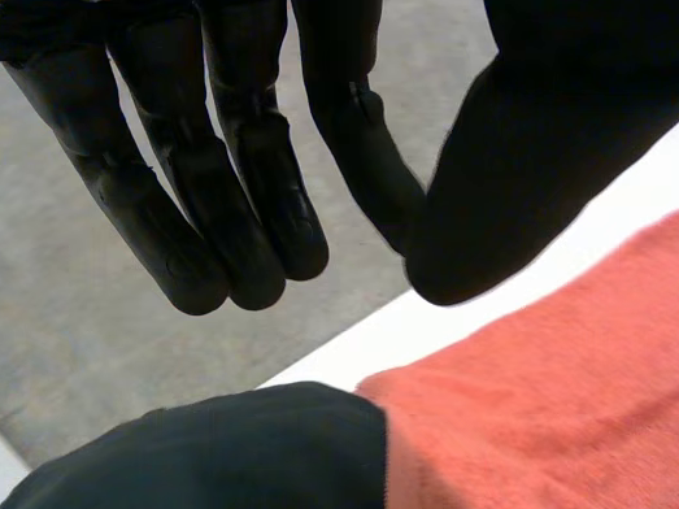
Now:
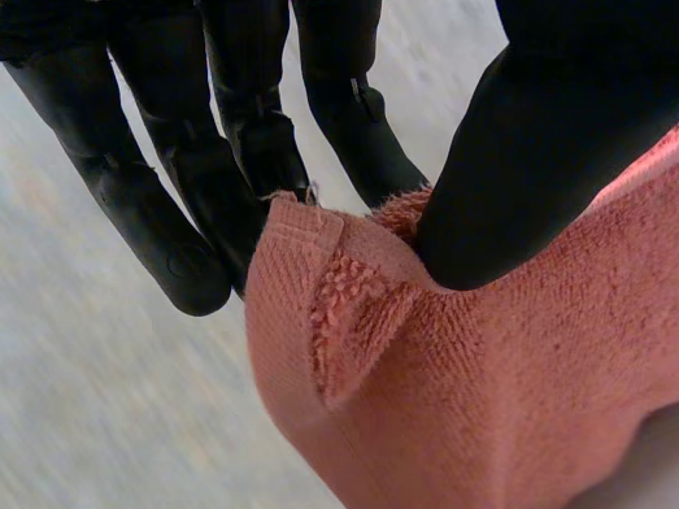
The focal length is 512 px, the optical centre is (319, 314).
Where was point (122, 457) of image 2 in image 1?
[116, 299]
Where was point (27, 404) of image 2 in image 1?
[37, 253]
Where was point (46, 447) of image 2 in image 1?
[54, 288]
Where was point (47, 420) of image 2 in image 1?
[54, 266]
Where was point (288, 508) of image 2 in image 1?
[248, 345]
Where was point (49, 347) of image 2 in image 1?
[52, 207]
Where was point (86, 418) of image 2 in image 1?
[85, 267]
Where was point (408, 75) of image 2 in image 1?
out of view
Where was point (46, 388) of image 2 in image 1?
[51, 241]
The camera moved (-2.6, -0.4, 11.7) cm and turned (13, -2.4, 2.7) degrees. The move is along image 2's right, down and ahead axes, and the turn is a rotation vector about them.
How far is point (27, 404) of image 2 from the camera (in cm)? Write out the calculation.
Match in image 1: (37, 253)
Lens distortion: small
Without the rotation = (37, 253) rotated by (-13, 2.4, -2.7) degrees = (64, 382)
Shift in x = 64 - 27 = 37 px
Pixels from centre = 64 - 319 = -255 px
Depth = (focal length · move right - pixels from centre · move ahead) / shift = (512 · (-2.6) - (-255) · 11.7) / 37 = (-1331.2 - (-2983.5)) / 37 = 1652.3 / 37 = 44.7 cm
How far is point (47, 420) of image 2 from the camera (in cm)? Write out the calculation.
Match in image 1: (54, 266)
Lens distortion: small
Without the rotation = (54, 266) rotated by (-13, 2.4, -2.7) degrees = (80, 394)
Shift in x = 80 - 47 = 33 px
Pixels from centre = 80 - 319 = -239 px
Depth = (focal length · move right - pixels from centre · move ahead) / shift = (512 · (-2.6) - (-239) · 11.7) / 33 = (-1331.2 - (-2796.3)) / 33 = 1465.1 / 33 = 44.4 cm
